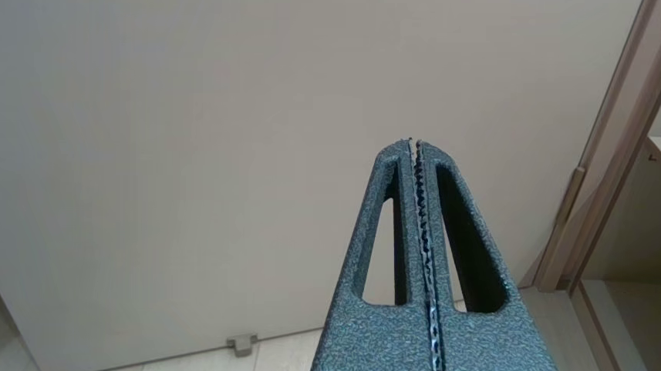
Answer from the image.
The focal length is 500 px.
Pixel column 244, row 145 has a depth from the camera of 0.67 metres.
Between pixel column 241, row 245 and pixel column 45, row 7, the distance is 0.40 metres.
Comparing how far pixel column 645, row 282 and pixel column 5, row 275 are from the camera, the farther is pixel column 645, row 282.
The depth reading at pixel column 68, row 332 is 0.81 metres.
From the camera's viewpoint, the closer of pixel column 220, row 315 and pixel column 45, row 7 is pixel column 45, row 7.
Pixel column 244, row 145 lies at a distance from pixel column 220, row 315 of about 0.34 metres.
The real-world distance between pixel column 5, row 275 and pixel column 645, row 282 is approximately 1.12 metres.
